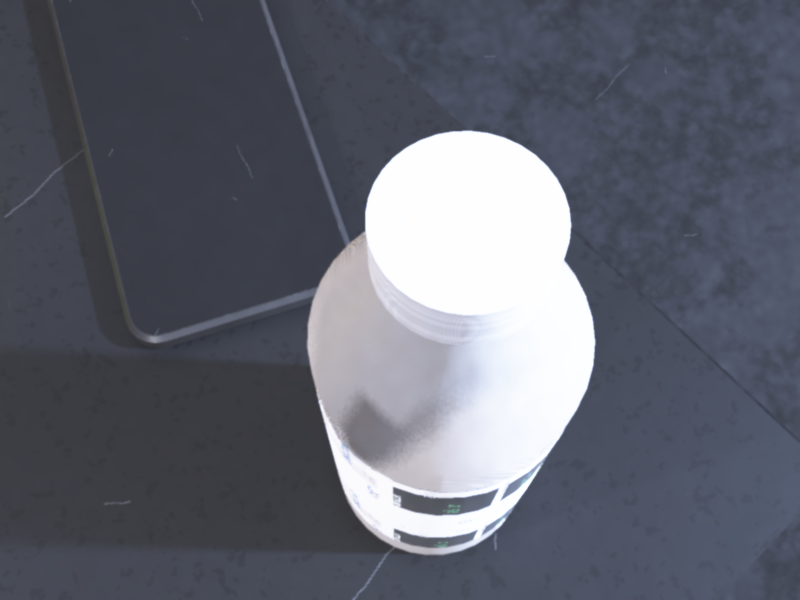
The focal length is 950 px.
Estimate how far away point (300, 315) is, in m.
0.304
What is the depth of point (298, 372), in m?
0.296
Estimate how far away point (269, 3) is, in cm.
35.0
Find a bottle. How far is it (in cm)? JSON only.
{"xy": [448, 344], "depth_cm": 15.0}
